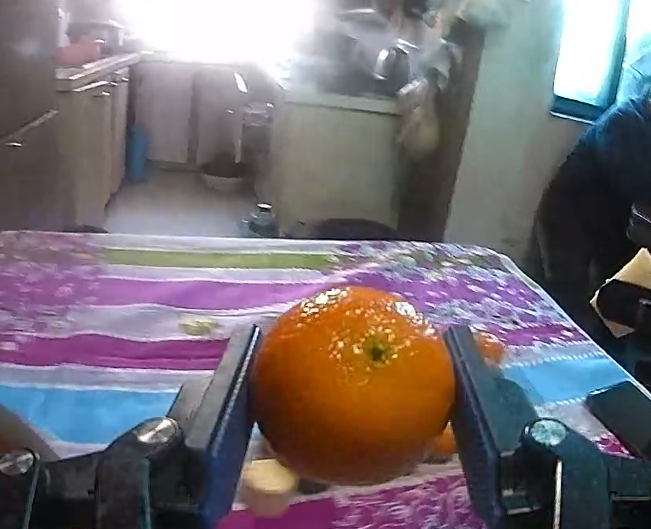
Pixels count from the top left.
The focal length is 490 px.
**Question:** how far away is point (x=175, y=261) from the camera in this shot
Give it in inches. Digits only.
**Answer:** 24.9

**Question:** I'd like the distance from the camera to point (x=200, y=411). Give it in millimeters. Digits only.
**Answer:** 85

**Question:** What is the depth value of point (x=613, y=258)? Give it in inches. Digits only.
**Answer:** 62.0

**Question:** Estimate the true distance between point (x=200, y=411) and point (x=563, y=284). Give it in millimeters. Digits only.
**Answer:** 2024

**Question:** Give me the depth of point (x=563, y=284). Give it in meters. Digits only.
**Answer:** 1.841

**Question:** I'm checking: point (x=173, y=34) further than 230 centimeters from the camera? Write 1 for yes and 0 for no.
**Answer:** 1

